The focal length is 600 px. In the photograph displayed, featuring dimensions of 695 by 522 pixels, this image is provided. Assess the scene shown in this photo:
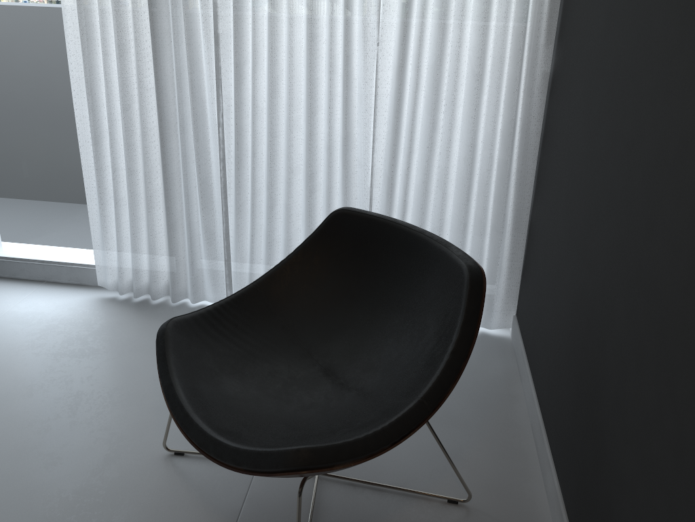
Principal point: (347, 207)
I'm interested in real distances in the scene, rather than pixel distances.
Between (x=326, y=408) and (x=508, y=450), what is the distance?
665 mm

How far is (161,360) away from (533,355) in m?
1.25

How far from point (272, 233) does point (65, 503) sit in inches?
47.0

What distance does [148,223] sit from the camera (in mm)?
2553

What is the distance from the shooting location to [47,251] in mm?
2842

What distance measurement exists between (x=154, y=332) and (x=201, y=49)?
1.16 metres

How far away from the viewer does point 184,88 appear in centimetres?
236

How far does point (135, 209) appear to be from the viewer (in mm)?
2544

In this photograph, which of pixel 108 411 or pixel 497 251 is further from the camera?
pixel 497 251

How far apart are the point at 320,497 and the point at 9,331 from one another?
5.00ft

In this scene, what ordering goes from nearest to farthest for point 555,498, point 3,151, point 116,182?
1. point 555,498
2. point 116,182
3. point 3,151

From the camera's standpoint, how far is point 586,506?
4.61 ft

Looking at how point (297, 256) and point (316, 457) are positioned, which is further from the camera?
point (297, 256)

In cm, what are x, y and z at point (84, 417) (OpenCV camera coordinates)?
(-87, 69, 198)

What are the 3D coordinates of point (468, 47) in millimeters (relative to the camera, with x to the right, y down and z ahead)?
(443, -585, 2192)

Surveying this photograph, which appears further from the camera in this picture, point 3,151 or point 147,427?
point 3,151

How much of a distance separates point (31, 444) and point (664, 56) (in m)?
2.01

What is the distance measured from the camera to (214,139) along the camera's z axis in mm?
2405

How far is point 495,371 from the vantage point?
90.0 inches

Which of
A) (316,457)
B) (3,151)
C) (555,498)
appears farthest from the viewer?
(3,151)

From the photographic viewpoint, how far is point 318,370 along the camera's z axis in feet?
5.78

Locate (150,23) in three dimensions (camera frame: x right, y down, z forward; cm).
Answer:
(-73, -68, 223)

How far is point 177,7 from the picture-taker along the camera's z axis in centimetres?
224
